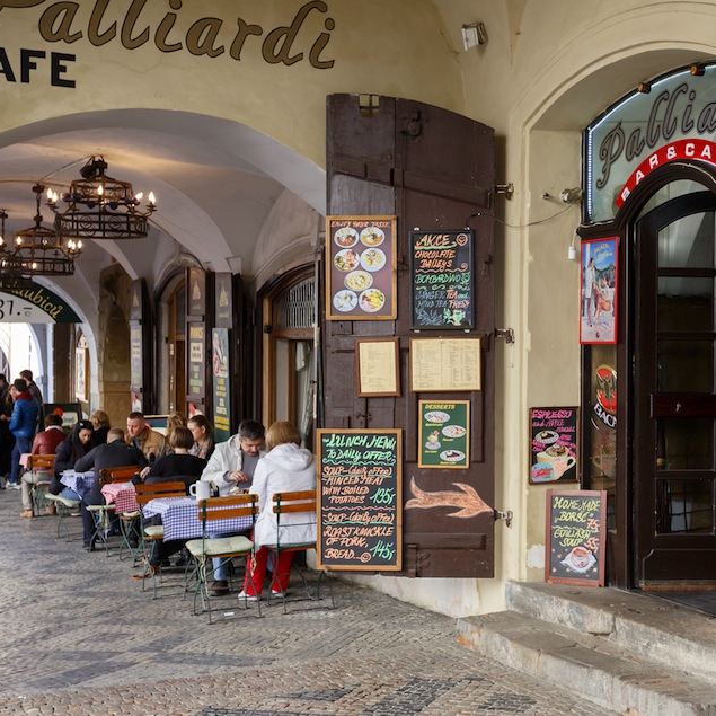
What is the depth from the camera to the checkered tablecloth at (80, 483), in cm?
968.0
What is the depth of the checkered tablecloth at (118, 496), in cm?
869.5
